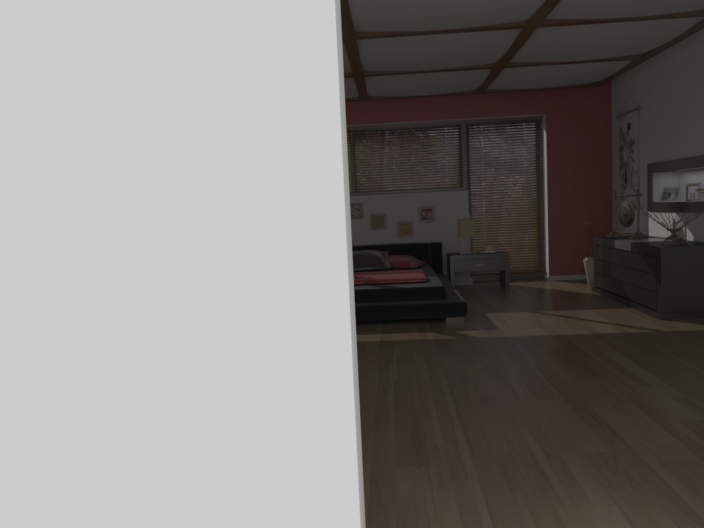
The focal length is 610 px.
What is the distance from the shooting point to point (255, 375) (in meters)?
1.58

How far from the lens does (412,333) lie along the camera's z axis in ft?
16.6

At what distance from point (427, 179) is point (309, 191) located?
21.8ft

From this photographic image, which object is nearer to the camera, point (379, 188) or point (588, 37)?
point (588, 37)

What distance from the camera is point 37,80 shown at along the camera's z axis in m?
1.54

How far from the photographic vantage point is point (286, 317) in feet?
5.11

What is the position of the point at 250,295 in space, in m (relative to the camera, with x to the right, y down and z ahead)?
(-0.26, 0.08, 1.56)

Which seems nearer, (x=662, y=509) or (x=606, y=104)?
(x=662, y=509)

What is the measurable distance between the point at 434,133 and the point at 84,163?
266 inches

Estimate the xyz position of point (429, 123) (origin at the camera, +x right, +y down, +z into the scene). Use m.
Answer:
(1.00, -1.82, 7.90)

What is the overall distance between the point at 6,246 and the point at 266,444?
2.77 ft

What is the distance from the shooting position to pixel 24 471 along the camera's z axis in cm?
164

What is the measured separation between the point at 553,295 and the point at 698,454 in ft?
14.1

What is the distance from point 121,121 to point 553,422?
2.34 metres

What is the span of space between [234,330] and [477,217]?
6762 mm

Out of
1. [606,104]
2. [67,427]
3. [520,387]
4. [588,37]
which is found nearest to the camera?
[67,427]

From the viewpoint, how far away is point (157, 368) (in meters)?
1.59

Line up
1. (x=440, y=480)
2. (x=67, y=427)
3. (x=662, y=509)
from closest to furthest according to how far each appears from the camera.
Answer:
(x=67, y=427) → (x=662, y=509) → (x=440, y=480)

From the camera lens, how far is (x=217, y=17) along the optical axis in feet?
4.91

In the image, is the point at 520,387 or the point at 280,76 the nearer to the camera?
the point at 280,76

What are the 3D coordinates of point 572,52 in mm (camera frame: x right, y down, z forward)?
(1937, -1861, 5378)

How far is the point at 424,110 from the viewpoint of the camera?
25.4 feet

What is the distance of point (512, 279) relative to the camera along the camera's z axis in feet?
26.5
